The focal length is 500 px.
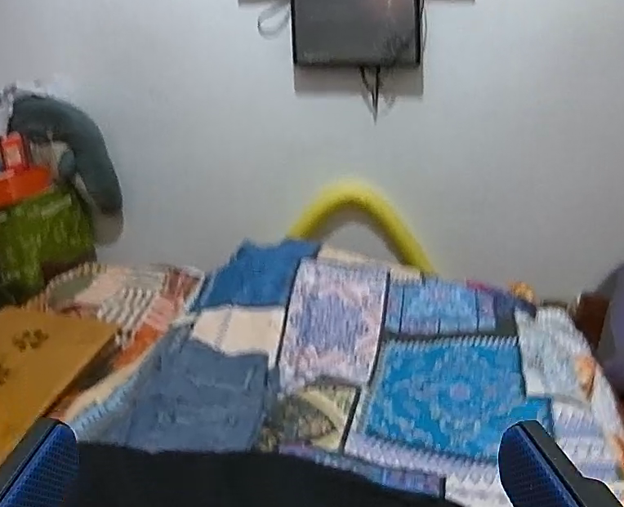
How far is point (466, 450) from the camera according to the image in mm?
569

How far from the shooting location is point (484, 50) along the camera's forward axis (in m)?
1.459

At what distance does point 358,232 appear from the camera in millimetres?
1745

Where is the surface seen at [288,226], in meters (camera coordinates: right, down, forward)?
(-0.083, -0.096, 1.799)

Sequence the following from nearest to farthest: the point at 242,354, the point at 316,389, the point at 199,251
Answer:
the point at 316,389
the point at 242,354
the point at 199,251

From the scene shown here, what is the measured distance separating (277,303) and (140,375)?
272mm

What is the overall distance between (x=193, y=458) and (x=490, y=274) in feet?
4.767

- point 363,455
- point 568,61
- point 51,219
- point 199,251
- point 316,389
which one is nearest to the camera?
point 363,455

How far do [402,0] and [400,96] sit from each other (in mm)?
321

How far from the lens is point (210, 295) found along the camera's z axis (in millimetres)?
973

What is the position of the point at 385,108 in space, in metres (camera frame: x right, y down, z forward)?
(0.240, -0.476, 1.592)

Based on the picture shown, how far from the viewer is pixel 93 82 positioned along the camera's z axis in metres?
1.716

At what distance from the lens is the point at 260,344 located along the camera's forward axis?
825 mm

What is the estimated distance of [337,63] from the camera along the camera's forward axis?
4.937 ft

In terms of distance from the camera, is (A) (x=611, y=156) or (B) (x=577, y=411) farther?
(A) (x=611, y=156)

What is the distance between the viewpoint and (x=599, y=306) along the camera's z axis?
1044 millimetres

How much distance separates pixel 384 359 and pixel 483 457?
0.260 meters

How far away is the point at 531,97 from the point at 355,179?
0.661 metres

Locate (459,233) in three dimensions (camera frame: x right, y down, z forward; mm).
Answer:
(511, -74, 1698)

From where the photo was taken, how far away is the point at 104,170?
1.735m

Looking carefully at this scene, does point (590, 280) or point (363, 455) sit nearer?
point (363, 455)

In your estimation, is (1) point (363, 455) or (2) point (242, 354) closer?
(1) point (363, 455)

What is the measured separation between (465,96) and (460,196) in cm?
33.8
